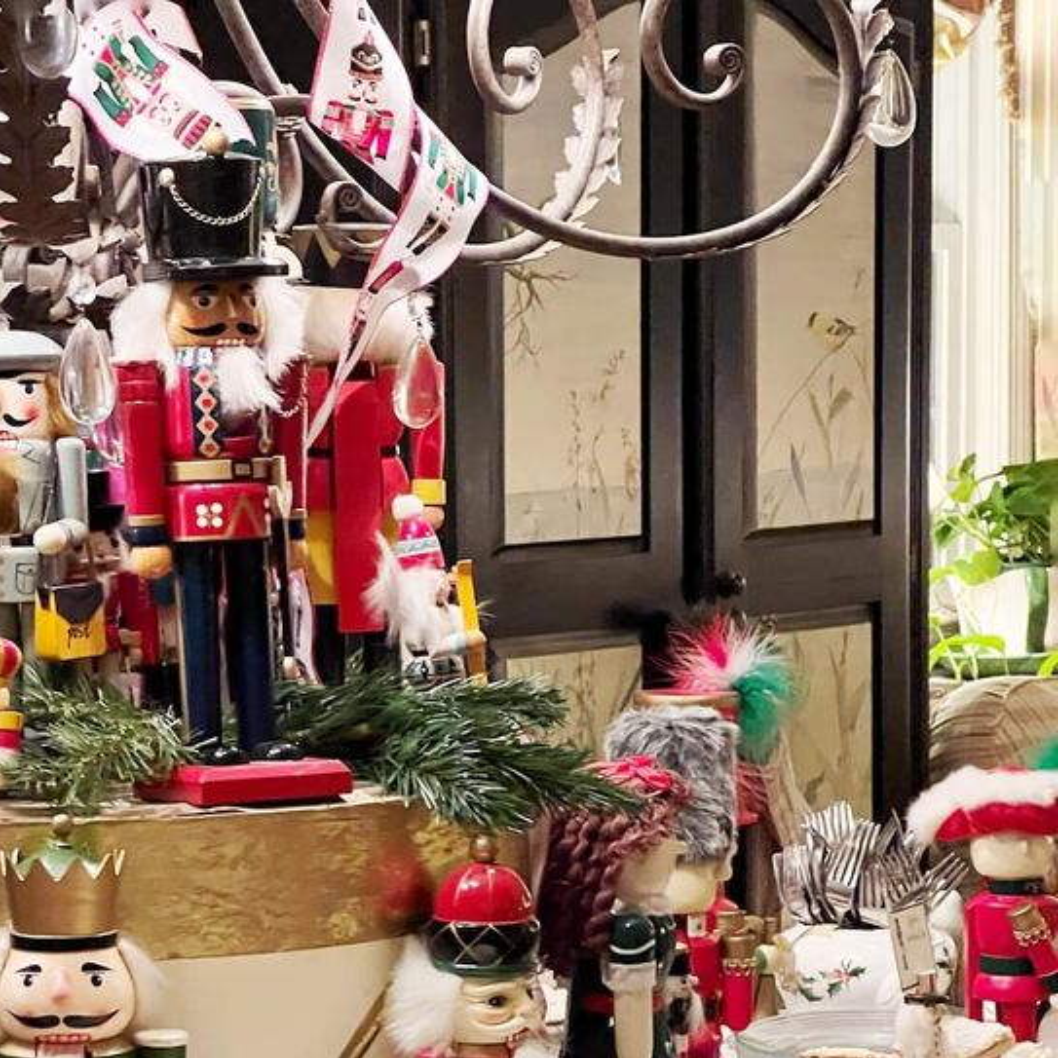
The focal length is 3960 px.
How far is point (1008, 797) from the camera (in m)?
2.433
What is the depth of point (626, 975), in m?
2.154
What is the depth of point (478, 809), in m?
2.092
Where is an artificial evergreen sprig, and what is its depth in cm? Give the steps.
Pixel: (453, 745)
Endpoints: (281, 706), (632, 803)
Size in pixels = √((632 − 281)² + (803 − 706)²) = 364 px
True size ≈ 19.8 cm
Depth = focal length × true size ÷ size in pixels = 3960 × 19.8 ÷ 364 = 215.4 cm
